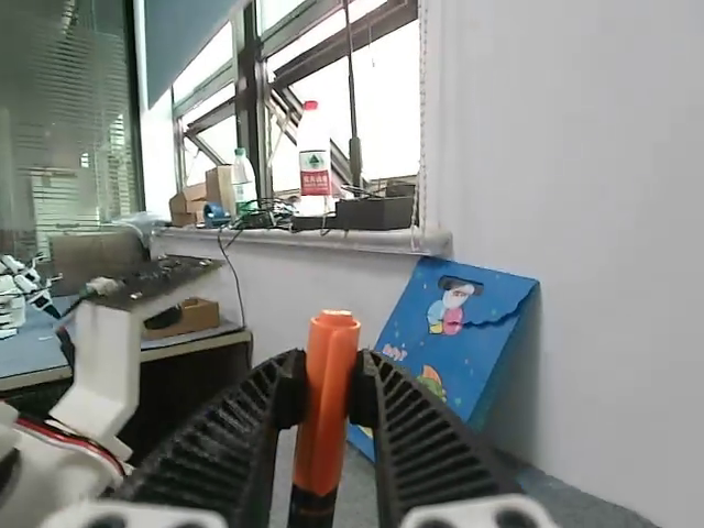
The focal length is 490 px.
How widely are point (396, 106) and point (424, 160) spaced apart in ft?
1.549

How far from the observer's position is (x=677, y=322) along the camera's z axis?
0.446 metres

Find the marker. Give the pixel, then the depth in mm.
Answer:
(323, 424), 118 mm

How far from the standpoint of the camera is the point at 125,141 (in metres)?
2.454

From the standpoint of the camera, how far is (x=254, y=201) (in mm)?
1384

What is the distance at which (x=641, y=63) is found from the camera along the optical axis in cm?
46.2

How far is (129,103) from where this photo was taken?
2451 millimetres

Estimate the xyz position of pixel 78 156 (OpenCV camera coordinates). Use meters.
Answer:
(-1.339, -0.509, 2.346)

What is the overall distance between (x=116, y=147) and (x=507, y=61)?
7.631 feet

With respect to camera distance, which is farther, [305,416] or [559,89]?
[559,89]

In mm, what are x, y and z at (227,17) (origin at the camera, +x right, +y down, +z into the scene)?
(-429, -783, 1574)

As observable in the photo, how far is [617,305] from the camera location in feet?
1.605

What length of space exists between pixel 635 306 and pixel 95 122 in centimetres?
254.8

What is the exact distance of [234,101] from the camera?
1.712 m

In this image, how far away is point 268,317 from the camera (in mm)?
1135

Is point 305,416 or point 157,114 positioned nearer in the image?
point 305,416

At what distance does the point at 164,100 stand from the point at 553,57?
2.214m

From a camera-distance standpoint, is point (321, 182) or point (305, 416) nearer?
point (305, 416)
